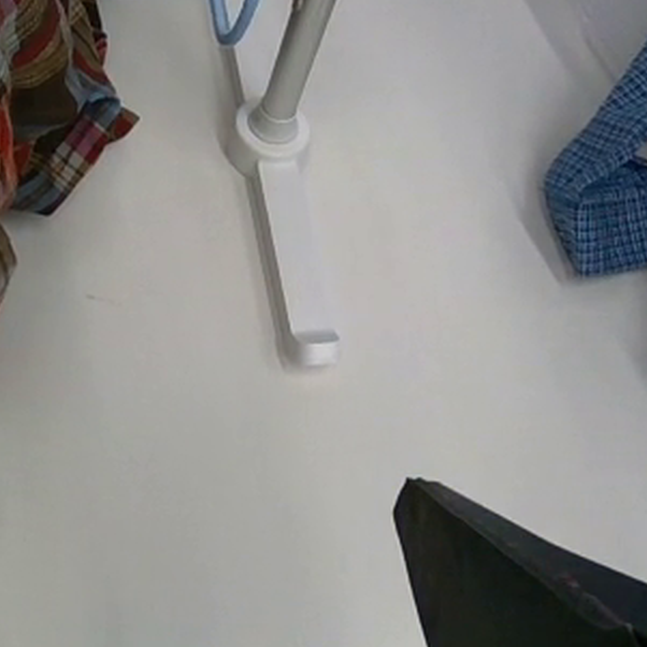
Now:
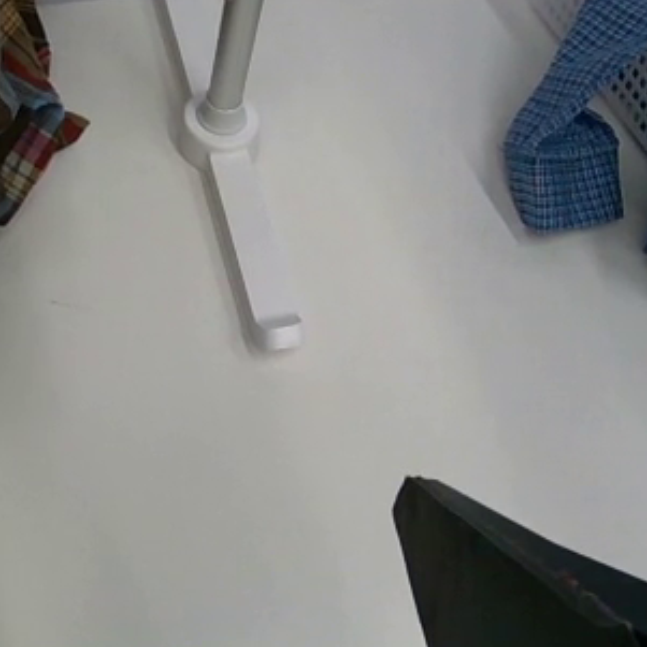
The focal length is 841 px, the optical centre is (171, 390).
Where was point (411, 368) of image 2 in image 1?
[442, 395]
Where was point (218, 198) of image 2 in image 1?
[262, 207]
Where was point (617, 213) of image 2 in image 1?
out of view
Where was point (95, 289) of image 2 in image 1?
[133, 287]
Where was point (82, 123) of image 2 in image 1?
[133, 119]
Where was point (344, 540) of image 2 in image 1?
[363, 563]
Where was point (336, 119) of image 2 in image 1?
[385, 137]
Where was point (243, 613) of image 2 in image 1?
[258, 627]
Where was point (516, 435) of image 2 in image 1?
[541, 472]
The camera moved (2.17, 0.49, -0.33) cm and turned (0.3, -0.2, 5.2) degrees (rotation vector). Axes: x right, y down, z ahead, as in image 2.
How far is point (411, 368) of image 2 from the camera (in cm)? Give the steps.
Match in image 1: (442, 395)
Lens distortion: small
Corrected for the turn = (442, 395) rotated by (-0.3, 0.2, -5.2) degrees = (445, 375)
Disparity in x = 445 - 411 = 34 px
Pixels from centre = 445 - 171 = 274 px
Depth = (focal length · move right - pixels from centre · move ahead) / disparity = (841 · 2.17 - 274 · (-0.33)) / 34 = (1824.97 - (-90.42)) / 34 = 1915.39 / 34 = 56.3 cm
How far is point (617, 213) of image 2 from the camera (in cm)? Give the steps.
Match in image 1: out of view, so can't triangulate
Estimated depth ≈ 62.3 cm
